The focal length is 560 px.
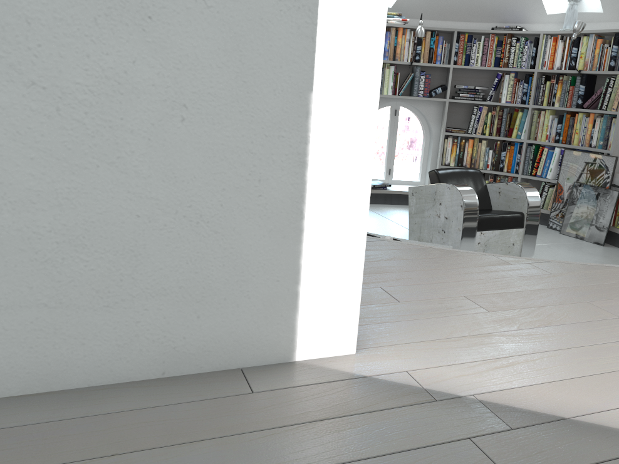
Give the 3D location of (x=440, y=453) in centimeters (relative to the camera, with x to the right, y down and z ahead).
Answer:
(24, 41, 104)

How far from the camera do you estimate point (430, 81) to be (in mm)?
6327

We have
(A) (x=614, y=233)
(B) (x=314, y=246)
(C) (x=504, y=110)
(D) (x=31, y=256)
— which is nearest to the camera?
(D) (x=31, y=256)

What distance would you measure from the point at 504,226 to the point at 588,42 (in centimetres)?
252

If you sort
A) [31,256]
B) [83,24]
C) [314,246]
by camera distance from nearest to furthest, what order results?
[83,24] → [31,256] → [314,246]

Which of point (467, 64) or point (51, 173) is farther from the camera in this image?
point (467, 64)

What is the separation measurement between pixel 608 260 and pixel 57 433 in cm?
499

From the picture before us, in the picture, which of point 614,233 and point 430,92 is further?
point 430,92

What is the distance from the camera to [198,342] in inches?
48.8

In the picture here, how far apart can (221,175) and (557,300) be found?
128 cm

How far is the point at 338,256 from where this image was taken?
51.5 inches

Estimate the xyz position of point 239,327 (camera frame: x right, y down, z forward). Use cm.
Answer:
(-16, 22, 127)

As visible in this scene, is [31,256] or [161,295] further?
[161,295]

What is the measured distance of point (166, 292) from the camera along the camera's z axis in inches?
46.6

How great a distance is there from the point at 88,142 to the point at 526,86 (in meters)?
5.92

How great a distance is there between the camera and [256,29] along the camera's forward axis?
110 centimetres

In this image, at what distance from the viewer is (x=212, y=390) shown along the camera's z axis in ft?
3.92

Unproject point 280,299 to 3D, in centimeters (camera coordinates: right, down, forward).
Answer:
(-7, 15, 128)

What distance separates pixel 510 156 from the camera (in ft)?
20.5

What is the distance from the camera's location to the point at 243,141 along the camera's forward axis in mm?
1155

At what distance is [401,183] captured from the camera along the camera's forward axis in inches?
278

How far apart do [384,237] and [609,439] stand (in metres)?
1.94

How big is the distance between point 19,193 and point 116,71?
0.29m
